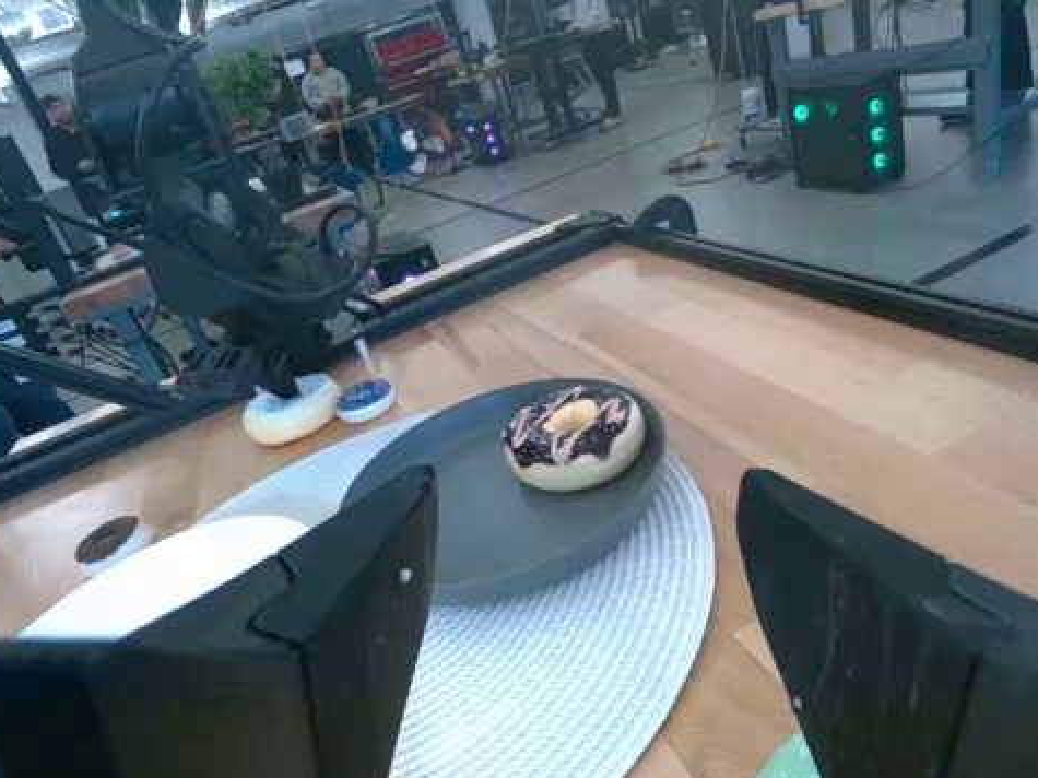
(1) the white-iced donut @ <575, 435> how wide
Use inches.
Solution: 3.1 in
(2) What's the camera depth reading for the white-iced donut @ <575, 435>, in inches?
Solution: 15.3 in
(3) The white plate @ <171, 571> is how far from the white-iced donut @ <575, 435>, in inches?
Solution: 9.7 in
